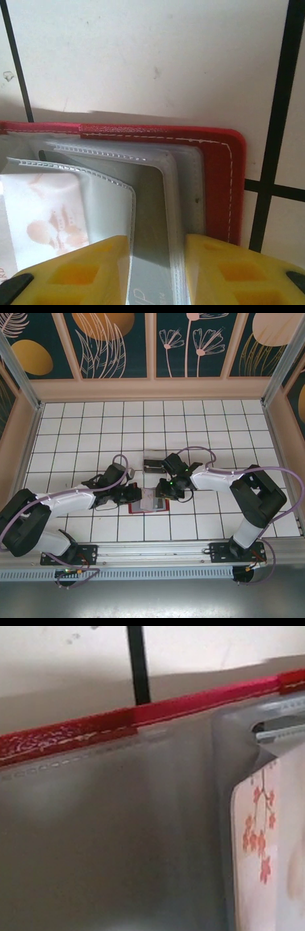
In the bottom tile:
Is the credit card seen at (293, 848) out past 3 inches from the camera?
Yes
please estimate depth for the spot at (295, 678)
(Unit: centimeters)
Around 13.2 centimeters
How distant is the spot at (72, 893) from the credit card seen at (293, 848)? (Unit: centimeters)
Around 4.8 centimeters
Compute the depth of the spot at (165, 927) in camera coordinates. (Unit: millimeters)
Around 119 millimeters
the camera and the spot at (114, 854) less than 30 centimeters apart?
Yes
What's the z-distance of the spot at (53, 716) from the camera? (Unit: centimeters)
Around 10.6 centimeters
